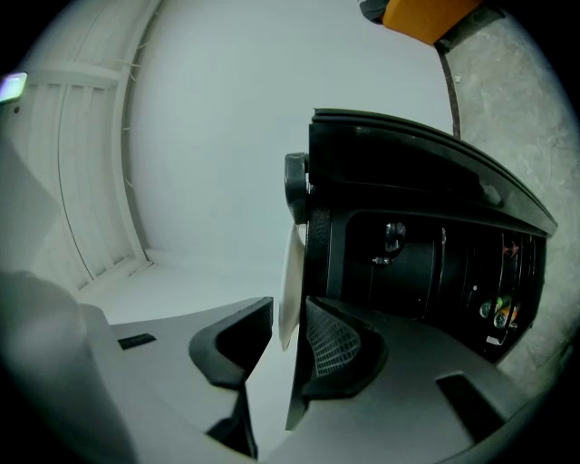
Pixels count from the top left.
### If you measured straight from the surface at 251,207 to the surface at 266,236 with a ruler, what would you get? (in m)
0.196

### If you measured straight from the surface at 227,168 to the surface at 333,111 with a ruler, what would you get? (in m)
0.770

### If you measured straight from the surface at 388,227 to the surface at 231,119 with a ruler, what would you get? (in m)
0.839

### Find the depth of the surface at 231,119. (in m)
0.564

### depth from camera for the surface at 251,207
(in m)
0.743

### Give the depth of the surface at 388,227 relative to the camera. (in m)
0.140

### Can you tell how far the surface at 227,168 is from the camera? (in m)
0.674

